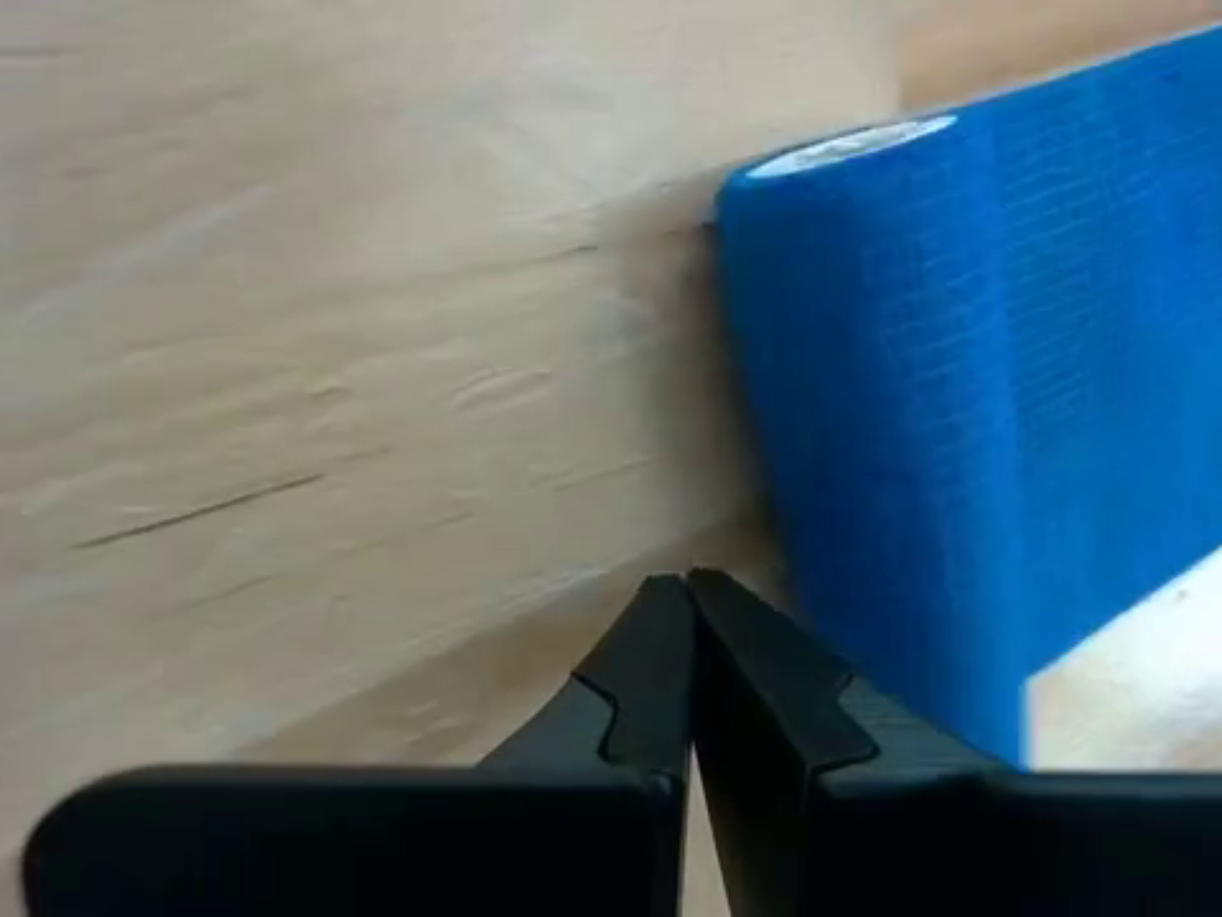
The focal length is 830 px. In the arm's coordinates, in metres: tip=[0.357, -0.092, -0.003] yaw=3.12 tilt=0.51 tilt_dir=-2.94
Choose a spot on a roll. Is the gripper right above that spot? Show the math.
Roll: at (917, 383)
Going straight down, the gripper lands at: (656, 585)
Error right in the image: about 0.021 m
Error up in the image: about 0.030 m
Image right, in the arm's axes = (cos(yaw), sin(yaw)) = (cos(3.12), sin(3.12)) = (-1.000, 0.022)
Image up, in the arm's axes = (-sin(yaw), cos(yaw)) = (-0.022, -1.000)
Move = error right * image right + error up * image up = 0.021 * (-1.000, 0.022) + 0.030 * (-0.022, -1.000) = (-0.022, -0.030) m
Target = tip + move = (0.357, -0.092) + (-0.022, -0.030) = (0.335, -0.122) m
Length of the move = sqrt((-0.022)^2 + (-0.030)^2) = 0.037 m
Lined up (within 0.02 m)? 0.037 >= 0.02, so no
